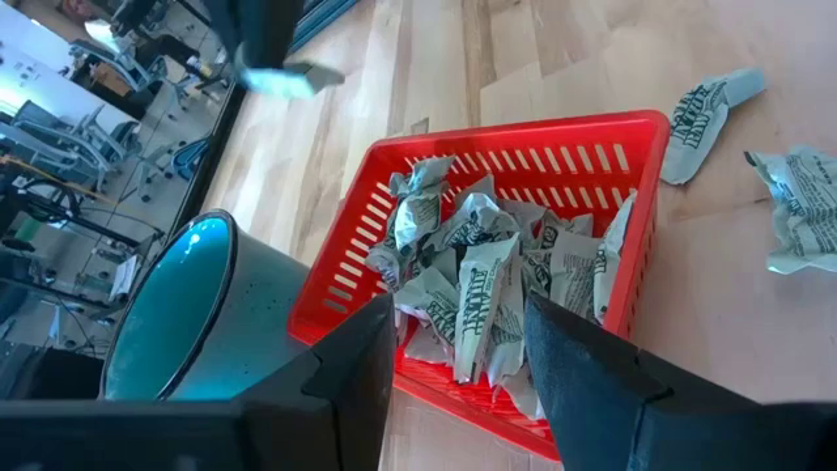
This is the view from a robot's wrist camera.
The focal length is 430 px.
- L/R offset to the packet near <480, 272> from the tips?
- 13 millimetres to the right
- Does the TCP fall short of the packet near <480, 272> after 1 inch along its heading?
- yes
